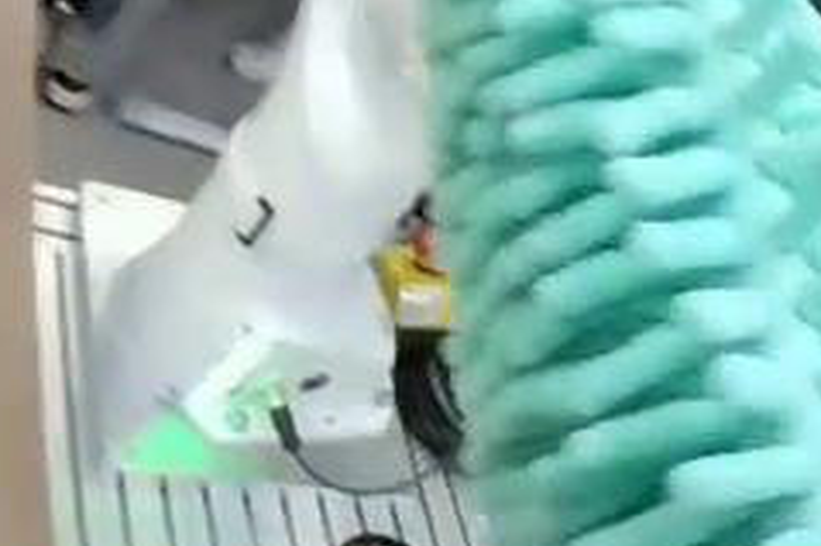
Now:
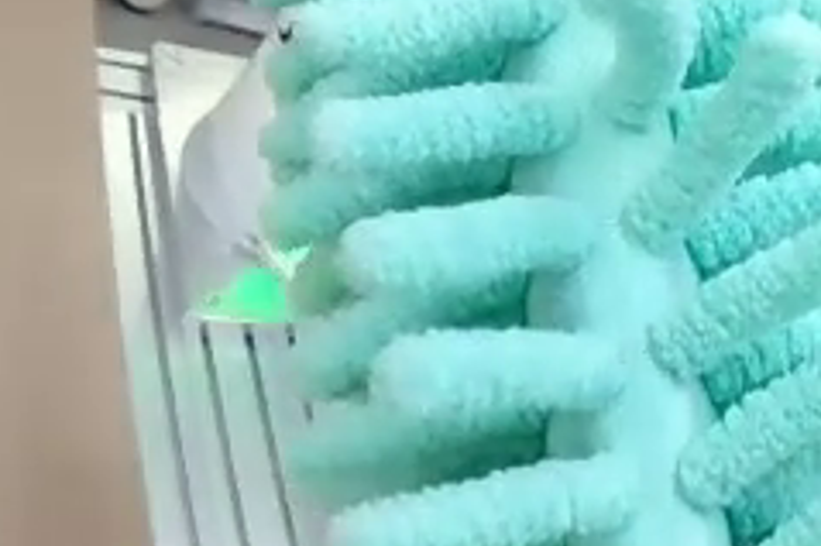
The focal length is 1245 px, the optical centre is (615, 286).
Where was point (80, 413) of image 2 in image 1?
out of view
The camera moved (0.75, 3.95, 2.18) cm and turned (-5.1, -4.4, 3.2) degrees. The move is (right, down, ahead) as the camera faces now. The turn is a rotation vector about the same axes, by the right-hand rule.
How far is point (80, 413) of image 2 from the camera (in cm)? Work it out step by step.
In image 1: out of view, so can't triangulate
Depth by eye ≈ 49.5 cm
